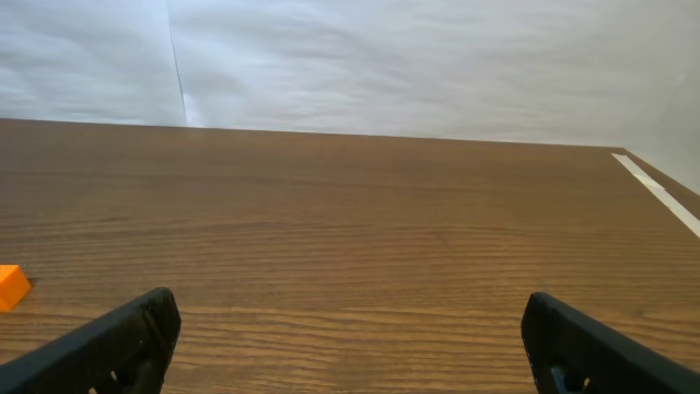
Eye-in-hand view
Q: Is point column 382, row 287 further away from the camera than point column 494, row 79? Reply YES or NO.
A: NO
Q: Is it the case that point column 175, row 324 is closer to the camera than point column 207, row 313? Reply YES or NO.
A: YES
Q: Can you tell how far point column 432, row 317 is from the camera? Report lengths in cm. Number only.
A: 31.1
